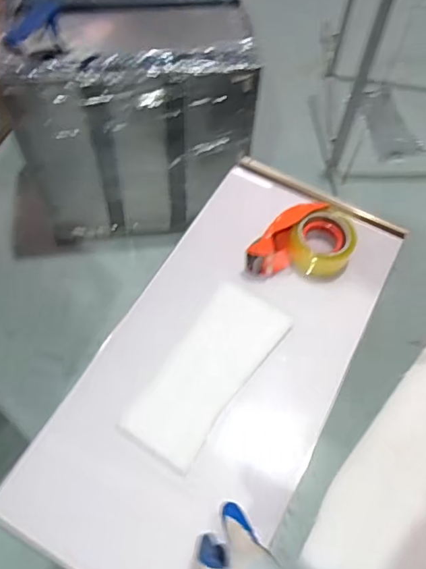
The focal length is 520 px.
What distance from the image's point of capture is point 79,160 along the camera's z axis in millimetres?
1276

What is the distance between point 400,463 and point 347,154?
141.4 centimetres

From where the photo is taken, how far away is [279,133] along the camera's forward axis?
5.664 feet

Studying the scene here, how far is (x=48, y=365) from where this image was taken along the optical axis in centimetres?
135.7

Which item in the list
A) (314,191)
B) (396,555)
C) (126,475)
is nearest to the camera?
(396,555)

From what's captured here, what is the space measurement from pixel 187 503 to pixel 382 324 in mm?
978

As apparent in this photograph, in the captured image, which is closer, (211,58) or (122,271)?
(211,58)

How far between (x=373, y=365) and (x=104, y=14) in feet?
3.748

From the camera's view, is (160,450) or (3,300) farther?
(3,300)

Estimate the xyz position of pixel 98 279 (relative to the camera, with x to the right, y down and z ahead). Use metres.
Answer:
(-0.324, -0.016, 1.490)

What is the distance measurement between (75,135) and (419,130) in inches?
49.91

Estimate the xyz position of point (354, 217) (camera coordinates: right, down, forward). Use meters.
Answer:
(0.260, -0.124, 0.951)

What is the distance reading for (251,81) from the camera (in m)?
1.168

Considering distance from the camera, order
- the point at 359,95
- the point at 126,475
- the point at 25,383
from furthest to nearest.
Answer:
the point at 359,95 → the point at 25,383 → the point at 126,475

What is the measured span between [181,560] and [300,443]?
0.224 m

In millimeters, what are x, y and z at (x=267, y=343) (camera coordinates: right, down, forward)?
(85, 93, 825)

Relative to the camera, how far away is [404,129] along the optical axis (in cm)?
185.7

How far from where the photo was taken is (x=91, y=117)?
1171 millimetres

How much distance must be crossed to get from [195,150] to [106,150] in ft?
0.729

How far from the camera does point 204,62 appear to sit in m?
1.121

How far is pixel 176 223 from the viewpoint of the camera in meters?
1.544

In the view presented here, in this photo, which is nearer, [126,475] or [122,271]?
[126,475]

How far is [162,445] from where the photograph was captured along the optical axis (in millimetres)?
748
